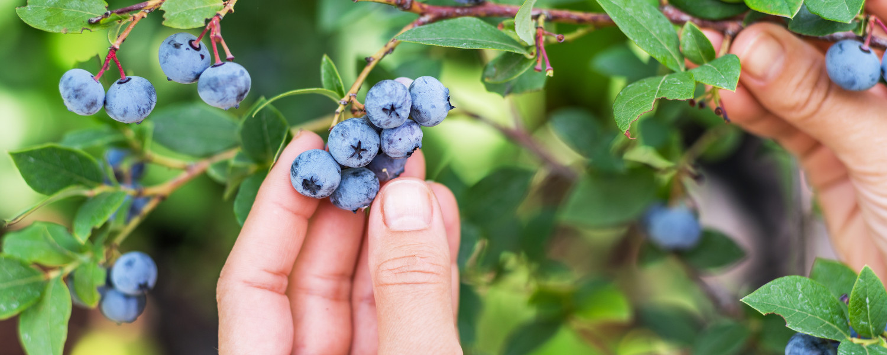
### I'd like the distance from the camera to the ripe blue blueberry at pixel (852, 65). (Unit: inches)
About 6.5 inches

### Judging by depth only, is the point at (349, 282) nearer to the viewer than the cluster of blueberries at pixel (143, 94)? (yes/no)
No

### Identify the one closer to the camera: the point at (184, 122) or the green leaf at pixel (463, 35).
The green leaf at pixel (463, 35)

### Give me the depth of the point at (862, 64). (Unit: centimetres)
About 16.4 centimetres

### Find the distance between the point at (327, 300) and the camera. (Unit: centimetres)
About 20.4 centimetres

